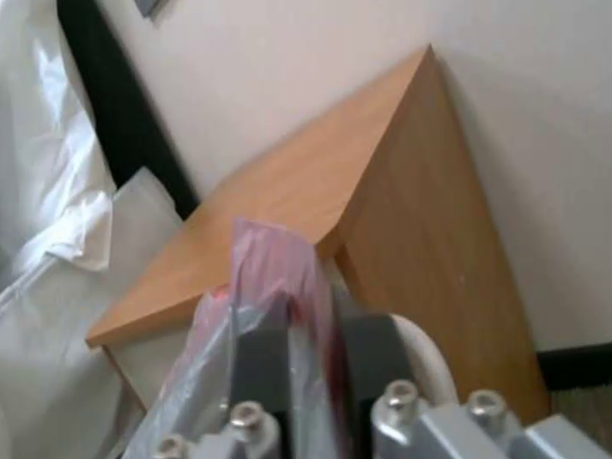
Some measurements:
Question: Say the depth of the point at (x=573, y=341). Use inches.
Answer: 23.7

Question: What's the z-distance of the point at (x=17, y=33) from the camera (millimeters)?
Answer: 637

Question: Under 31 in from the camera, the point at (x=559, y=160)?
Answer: Yes

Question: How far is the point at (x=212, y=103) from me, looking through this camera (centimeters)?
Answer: 70.3

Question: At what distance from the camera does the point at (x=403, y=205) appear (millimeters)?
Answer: 371

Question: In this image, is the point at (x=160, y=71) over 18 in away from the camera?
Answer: Yes

